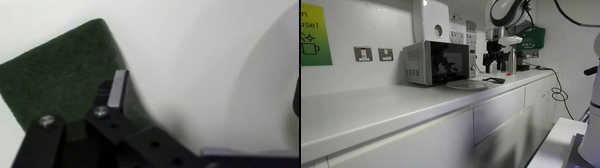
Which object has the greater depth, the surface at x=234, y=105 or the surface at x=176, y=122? surface at x=176, y=122
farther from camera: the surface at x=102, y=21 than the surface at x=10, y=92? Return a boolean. false
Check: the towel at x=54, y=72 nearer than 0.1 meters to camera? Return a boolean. false
